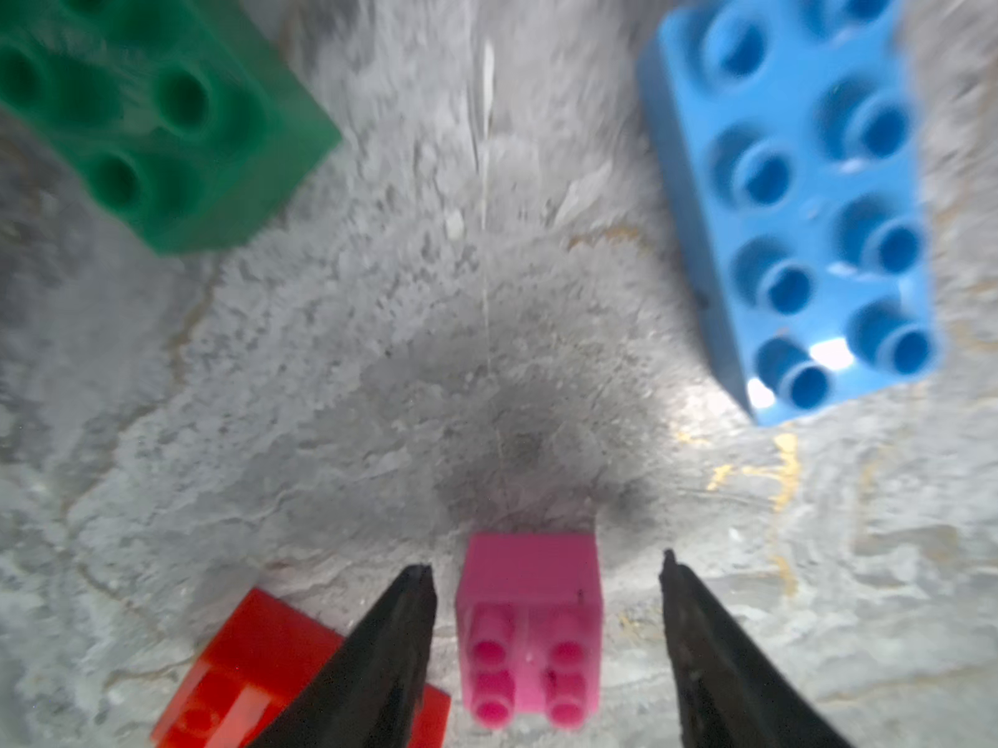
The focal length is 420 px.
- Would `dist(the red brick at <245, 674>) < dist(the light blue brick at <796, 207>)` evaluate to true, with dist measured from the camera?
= no
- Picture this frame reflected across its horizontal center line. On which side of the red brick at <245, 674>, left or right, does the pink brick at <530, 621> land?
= right
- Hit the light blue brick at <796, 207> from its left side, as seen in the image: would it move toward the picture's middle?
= no
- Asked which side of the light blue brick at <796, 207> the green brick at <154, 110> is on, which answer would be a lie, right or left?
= right
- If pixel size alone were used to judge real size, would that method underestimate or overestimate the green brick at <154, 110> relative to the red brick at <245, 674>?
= overestimate
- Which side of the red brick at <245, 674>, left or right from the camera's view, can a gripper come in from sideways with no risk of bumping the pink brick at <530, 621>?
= left
